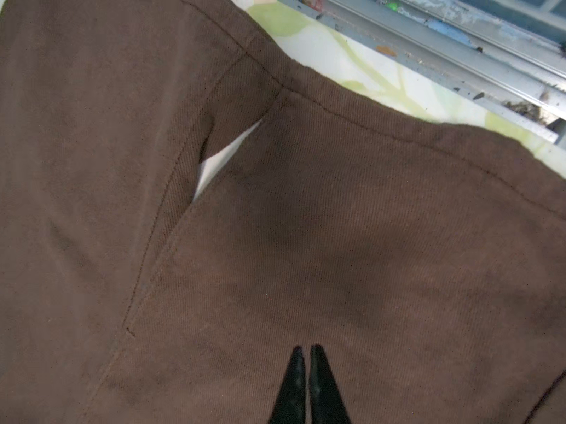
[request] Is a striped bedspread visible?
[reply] no
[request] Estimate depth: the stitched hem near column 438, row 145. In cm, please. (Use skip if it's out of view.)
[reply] 11.6
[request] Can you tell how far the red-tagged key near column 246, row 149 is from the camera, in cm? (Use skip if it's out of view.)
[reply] skip
